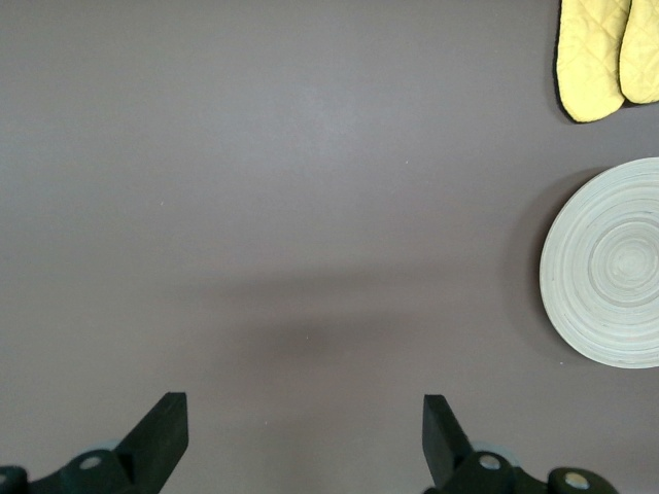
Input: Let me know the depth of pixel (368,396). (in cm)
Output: ~60.6 centimeters.
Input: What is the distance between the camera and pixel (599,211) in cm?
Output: ~55.1 centimeters.
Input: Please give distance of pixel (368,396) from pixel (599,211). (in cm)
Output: ~42.5 centimeters.
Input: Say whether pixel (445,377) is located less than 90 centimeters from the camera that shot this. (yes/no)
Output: Yes.
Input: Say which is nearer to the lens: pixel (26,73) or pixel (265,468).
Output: Pixel (26,73).
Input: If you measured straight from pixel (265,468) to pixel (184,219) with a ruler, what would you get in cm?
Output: ~40.4 centimeters.
